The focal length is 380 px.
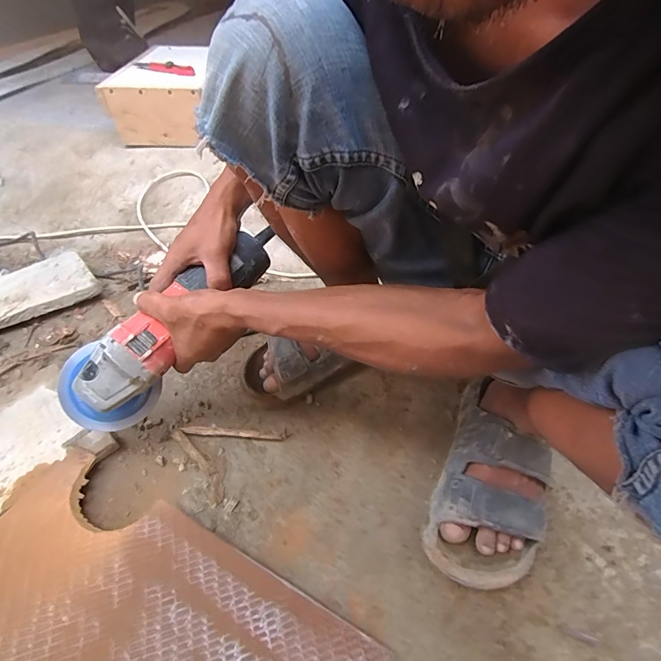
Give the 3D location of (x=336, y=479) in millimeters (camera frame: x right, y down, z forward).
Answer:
(8, 182, 464)

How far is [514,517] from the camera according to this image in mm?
388

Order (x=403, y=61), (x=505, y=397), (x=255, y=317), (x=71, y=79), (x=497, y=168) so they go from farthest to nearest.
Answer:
(x=71, y=79), (x=505, y=397), (x=255, y=317), (x=403, y=61), (x=497, y=168)

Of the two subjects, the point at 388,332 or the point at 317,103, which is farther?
the point at 388,332

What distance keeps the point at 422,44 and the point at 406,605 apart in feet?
1.496

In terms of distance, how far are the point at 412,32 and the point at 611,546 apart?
52.4 centimetres

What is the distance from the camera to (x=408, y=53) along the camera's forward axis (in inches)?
8.24

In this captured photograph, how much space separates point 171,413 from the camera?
518mm

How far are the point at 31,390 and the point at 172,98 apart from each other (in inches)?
27.21

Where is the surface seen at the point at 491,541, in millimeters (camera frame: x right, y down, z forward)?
(163, 214, 385)

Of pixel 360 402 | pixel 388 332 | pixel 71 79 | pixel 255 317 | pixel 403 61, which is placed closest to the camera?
pixel 403 61

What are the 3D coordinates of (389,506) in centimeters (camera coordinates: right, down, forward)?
(6.9, 20.5, 44.3)

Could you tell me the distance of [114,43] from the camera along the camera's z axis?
1.322 m

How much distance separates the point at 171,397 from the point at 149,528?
18.3 cm

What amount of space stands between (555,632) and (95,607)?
1.417ft

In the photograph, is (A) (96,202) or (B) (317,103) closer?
(B) (317,103)

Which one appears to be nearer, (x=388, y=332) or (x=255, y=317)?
(x=388, y=332)

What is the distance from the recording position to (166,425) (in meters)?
0.506

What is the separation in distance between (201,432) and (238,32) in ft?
1.399

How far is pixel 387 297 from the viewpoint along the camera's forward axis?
1.054ft

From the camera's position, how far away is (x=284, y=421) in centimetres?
51.5

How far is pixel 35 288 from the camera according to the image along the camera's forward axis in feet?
2.107

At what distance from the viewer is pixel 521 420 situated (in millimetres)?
393
